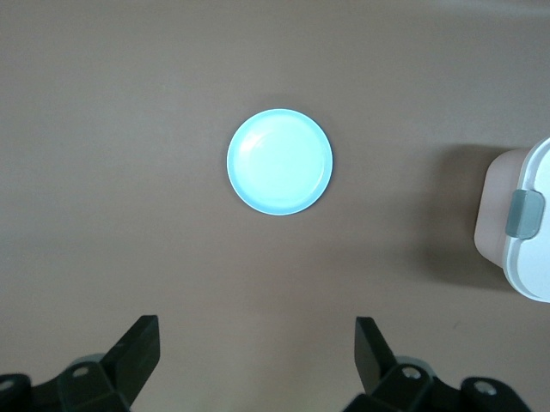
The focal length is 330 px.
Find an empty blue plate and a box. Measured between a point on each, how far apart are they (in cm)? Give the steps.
Empty blue plate: pixel (279, 161), depth: about 59.5 cm
Box: pixel (524, 224), depth: about 43.9 cm
Gap across the image: about 34.2 cm
Depth gap = 59.5 - 43.9 = 15.6 cm
Distance = sqrt(gap across the image^2 + depth gap^2) = sqrt(34.2^2 + 15.6^2) = 37.6 cm
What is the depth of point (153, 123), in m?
0.60
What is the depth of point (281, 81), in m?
0.58
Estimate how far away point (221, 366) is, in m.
0.66
